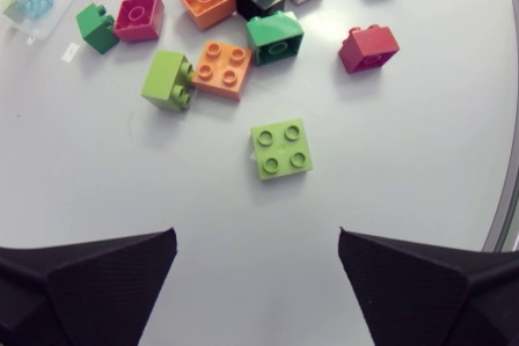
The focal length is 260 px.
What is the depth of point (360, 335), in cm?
16.6
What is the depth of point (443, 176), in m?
0.171
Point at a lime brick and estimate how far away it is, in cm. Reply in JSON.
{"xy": [279, 149], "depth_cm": 15.3}
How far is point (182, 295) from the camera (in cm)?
16.8
